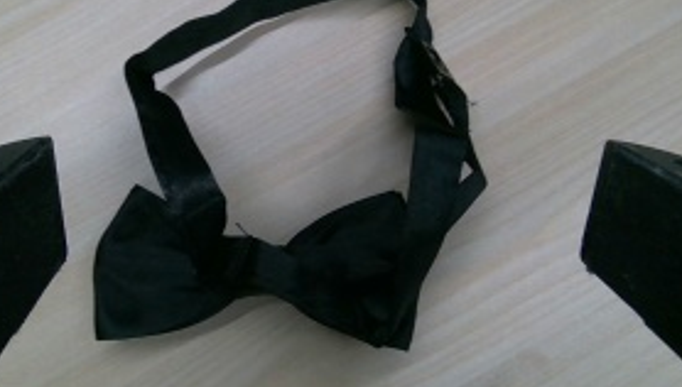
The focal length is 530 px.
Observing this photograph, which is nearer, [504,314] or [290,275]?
[290,275]

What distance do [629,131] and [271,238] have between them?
13.0 cm

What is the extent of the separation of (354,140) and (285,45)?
0.140 feet

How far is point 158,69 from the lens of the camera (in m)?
0.18

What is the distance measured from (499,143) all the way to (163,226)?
0.12 m

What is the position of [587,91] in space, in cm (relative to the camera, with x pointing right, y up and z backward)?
(8.6, 3.6, -19.5)

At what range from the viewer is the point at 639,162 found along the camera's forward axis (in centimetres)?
8.6

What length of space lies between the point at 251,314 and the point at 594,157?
0.13m

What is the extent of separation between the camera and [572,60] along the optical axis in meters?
0.20

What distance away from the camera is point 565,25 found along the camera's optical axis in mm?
198

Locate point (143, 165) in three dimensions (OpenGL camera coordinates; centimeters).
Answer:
(-6.8, 1.0, -17.6)

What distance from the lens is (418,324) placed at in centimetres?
17.8

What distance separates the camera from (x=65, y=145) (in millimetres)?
175

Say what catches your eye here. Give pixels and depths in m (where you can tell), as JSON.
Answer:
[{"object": "black bow tie", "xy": [258, 273]}, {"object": "small clasp", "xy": [437, 79], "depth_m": 0.173}]

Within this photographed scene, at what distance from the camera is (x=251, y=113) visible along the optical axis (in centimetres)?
18.3

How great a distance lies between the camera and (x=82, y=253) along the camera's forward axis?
0.560 feet
